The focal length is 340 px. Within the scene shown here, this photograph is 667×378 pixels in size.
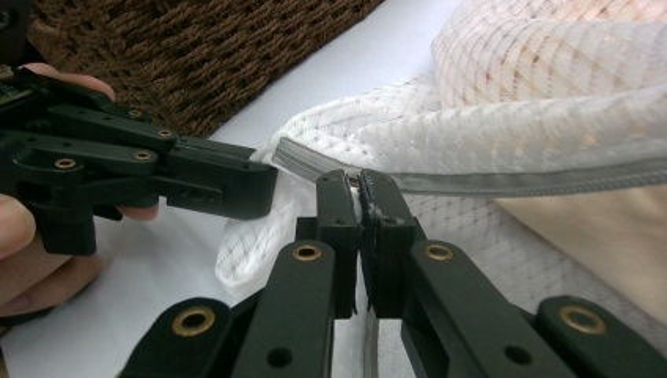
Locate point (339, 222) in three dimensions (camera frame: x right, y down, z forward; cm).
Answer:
(0.2, 0.8, 8.4)

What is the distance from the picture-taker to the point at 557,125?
3.79 inches

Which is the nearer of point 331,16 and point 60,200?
point 60,200

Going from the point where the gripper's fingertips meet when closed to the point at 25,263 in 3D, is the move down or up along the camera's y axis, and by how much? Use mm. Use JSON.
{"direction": "down", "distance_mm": 22}

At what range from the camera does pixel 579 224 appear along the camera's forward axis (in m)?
0.121

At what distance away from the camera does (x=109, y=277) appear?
182mm

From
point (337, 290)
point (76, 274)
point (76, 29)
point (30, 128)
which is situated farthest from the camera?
point (76, 29)

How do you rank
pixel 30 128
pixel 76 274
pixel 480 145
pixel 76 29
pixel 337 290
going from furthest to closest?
pixel 76 29 > pixel 76 274 > pixel 30 128 > pixel 480 145 > pixel 337 290

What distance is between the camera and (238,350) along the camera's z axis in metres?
0.060

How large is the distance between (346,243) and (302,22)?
0.739 feet

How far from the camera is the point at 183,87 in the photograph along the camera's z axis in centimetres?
21.2

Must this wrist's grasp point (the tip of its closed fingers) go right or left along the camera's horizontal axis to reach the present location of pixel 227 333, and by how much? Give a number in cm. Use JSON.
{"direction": "left", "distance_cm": 2.6}

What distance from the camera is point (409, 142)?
13.0cm

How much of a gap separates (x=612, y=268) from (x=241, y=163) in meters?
0.142

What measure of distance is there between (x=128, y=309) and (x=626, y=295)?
203 millimetres

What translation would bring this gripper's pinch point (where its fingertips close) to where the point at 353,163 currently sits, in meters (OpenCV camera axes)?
(0.000, -0.019, 0.029)

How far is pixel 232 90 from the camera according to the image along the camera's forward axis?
0.774 ft

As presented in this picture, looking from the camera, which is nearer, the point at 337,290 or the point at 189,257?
the point at 337,290

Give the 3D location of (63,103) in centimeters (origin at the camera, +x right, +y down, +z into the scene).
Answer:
(-11.7, -3.8, 14.8)

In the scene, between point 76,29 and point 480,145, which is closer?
point 480,145

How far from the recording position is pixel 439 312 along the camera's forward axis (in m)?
0.060

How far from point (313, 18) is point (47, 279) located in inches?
9.23

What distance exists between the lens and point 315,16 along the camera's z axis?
0.864 ft

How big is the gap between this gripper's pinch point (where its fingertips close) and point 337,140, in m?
0.049

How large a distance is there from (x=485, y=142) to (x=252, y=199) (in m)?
0.094

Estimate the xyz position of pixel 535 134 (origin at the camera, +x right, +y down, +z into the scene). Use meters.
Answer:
(0.059, -0.016, 0.099)

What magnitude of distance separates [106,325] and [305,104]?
172mm
